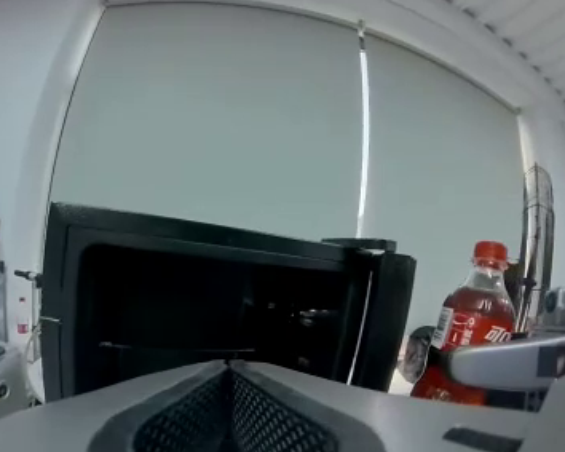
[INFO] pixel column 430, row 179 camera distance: 1.46 m
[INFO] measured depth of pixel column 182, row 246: 0.21 m
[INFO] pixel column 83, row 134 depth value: 0.98 m
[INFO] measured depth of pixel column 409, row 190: 1.42 m
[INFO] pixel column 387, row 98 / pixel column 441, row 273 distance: 1.13 m
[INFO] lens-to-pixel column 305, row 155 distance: 1.27 m
